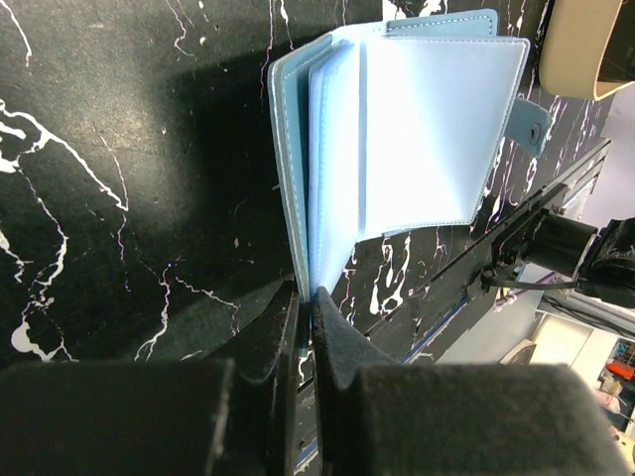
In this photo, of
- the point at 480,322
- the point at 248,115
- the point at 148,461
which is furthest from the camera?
the point at 480,322

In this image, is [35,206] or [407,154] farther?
[407,154]

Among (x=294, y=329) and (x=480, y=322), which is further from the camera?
(x=480, y=322)

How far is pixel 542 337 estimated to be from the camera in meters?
0.774

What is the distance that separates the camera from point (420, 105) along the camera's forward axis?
0.530ft

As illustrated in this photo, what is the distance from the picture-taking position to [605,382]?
274.0 centimetres

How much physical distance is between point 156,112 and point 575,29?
29.9 centimetres

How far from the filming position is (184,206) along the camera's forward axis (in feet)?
0.433

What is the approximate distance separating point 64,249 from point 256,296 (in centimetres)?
8.2

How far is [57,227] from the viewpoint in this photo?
106 millimetres

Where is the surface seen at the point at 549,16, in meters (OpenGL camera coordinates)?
(0.175, 0.165, -0.282)

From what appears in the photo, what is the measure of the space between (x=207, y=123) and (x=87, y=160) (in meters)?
0.038

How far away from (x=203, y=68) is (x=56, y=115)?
0.144 ft

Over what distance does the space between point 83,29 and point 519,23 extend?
0.268m

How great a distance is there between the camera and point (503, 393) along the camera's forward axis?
32 millimetres

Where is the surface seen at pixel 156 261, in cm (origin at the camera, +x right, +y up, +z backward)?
(-5.3, -0.7, -13.2)

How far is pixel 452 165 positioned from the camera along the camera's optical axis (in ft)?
0.572

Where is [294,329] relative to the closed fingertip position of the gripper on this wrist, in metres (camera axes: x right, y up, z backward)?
(-0.003, -0.005, 0.045)

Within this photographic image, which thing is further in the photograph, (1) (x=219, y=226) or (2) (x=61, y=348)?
(1) (x=219, y=226)

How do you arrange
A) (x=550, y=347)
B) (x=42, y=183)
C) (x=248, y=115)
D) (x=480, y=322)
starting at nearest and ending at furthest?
(x=42, y=183)
(x=248, y=115)
(x=480, y=322)
(x=550, y=347)

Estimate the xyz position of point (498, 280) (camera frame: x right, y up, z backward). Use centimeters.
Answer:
(20.2, -4.2, -41.5)

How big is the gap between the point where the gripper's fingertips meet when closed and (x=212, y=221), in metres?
0.043

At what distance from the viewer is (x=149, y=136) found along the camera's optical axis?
0.115 metres

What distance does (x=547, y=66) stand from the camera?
11.70 inches

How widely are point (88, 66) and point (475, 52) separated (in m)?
0.130

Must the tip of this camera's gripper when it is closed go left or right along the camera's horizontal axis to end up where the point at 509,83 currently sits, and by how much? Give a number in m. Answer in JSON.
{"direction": "right", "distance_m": 0.077}

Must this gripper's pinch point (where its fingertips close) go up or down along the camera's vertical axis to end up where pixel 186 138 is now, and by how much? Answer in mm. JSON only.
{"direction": "up", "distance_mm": 51}
